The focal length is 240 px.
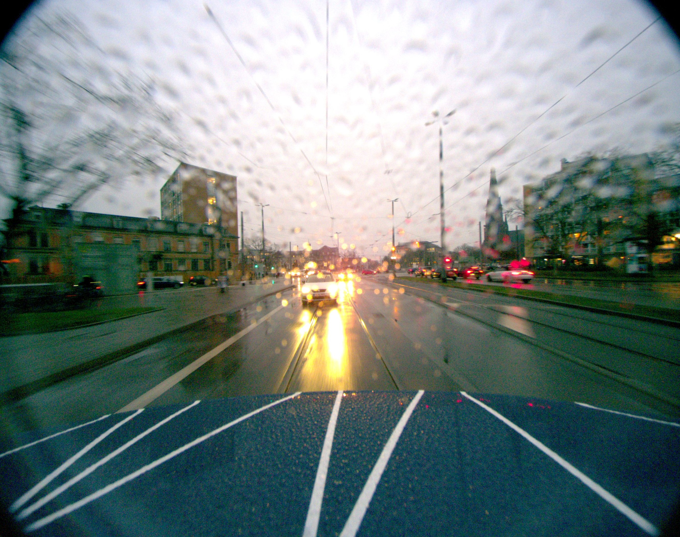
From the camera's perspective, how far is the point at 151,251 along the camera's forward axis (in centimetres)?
5042

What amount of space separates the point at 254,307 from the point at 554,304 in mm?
12273

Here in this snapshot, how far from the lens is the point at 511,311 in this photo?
819 centimetres

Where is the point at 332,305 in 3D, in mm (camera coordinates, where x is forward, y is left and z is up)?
(11133, 417, -1581)

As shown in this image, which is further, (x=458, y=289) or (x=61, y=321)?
(x=458, y=289)

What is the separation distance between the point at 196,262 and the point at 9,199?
59119 mm

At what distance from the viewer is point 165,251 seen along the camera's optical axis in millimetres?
52073

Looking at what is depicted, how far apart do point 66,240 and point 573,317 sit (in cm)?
6487

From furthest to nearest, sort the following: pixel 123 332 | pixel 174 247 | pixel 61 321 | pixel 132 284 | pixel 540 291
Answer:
pixel 174 247
pixel 132 284
pixel 540 291
pixel 61 321
pixel 123 332

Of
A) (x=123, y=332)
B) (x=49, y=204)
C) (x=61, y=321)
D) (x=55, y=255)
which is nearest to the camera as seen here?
(x=123, y=332)

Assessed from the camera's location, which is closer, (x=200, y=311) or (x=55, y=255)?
(x=200, y=311)

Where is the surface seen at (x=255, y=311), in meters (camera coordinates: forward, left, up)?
(10.31, 3.72, -1.76)

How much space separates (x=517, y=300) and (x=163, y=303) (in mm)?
18100

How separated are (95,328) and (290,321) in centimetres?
591

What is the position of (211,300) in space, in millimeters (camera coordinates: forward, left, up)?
(14049, 7637, -1751)

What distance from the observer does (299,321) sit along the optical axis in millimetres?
7912

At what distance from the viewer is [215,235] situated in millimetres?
58301

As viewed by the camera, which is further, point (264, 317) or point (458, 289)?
point (458, 289)

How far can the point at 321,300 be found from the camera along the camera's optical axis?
1087cm

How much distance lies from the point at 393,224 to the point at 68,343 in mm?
41554

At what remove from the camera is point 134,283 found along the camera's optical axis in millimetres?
19918

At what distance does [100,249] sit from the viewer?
61.3ft

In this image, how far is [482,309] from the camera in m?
9.02
